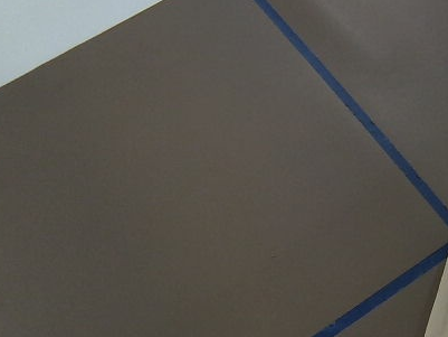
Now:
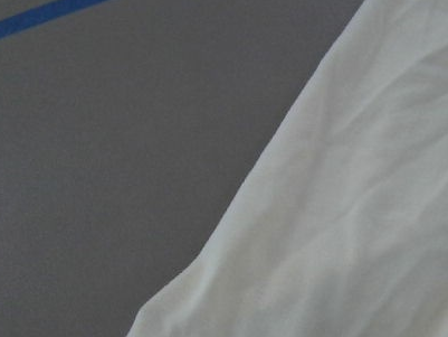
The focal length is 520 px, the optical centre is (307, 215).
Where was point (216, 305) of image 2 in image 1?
out of view
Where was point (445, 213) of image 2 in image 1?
out of view
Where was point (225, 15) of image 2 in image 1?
out of view
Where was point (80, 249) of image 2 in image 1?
out of view
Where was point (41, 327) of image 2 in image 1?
out of view
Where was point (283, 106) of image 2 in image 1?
out of view
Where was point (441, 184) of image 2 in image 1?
out of view
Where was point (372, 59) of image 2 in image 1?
out of view
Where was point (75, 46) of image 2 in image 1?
out of view
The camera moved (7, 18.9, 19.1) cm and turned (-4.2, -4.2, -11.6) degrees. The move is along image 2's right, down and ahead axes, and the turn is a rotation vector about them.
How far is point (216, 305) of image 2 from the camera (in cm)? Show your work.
Same point in image 1: out of view, so can't triangulate
Estimated depth ≈ 17.4 cm
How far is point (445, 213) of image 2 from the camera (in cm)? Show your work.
Same point in image 1: out of view, so can't triangulate
Estimated depth ≈ 18.3 cm
